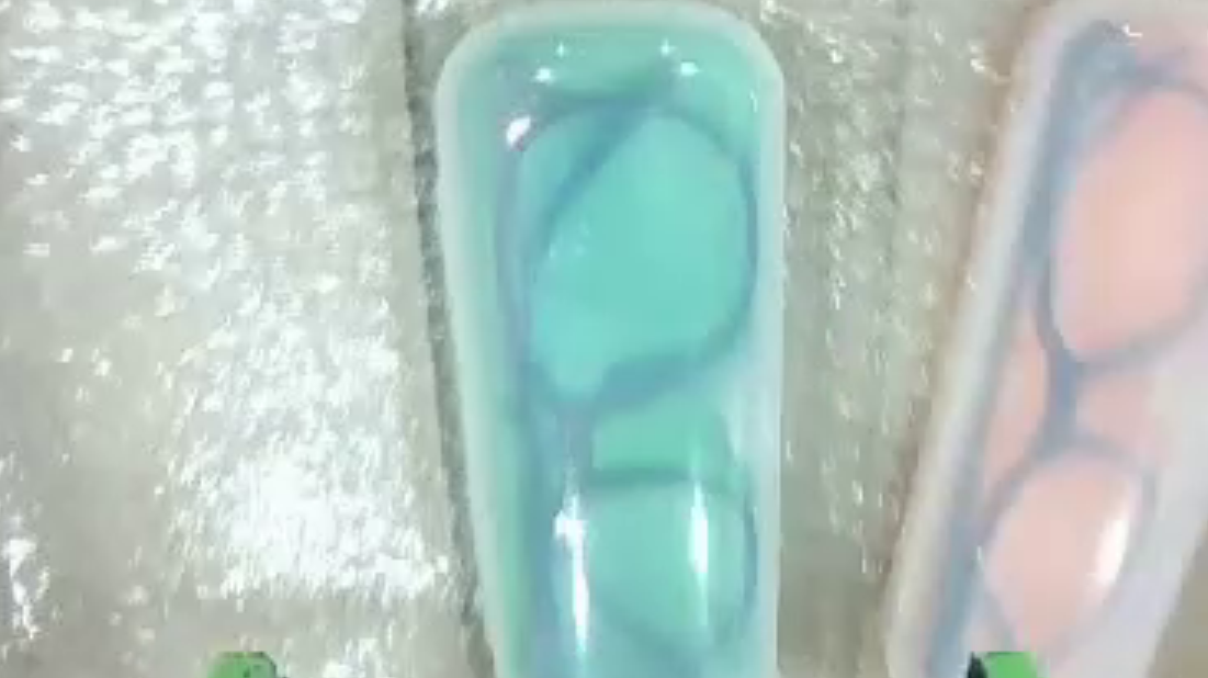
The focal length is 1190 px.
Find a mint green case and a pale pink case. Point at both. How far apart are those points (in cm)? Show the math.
Mint green case: at (613, 386), depth ≈ 22.0 cm
Pale pink case: at (1114, 366), depth ≈ 22.3 cm
Difference across the image ≈ 9.6 cm
Depth difference = 22.3 - 22.0 = 0.3 cm
Straight-line distance = √(difference across the image² + depth difference²) = √(9.6² + 0.3²) = 9.6 cm
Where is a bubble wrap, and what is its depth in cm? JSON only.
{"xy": [87, 232], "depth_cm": 21.8}
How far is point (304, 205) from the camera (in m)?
0.220
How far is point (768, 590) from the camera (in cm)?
25.4
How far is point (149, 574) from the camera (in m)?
0.252
